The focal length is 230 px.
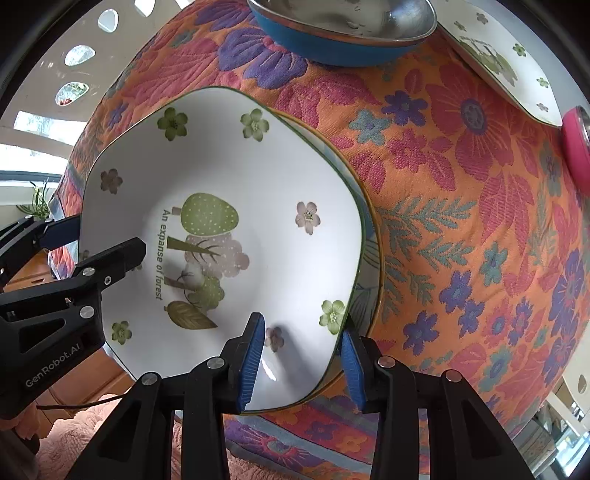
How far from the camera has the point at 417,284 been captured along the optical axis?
0.138 meters

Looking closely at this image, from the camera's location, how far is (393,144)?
123 millimetres

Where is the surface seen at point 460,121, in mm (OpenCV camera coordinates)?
(119, -99, 110)

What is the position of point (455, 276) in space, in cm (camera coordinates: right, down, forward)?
(11.3, 1.3, 13.3)

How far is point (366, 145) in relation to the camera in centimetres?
12.7

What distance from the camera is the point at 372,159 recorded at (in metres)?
0.127

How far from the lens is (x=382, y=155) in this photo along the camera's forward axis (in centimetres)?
12.6

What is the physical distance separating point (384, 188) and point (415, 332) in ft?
0.341

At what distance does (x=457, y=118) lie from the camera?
0.110m

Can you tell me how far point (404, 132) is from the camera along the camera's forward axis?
0.120 metres

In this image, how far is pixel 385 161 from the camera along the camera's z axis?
12.6 cm

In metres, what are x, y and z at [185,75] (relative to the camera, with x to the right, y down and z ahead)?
(-0.090, -0.148, 0.124)

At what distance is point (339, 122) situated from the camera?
0.414ft
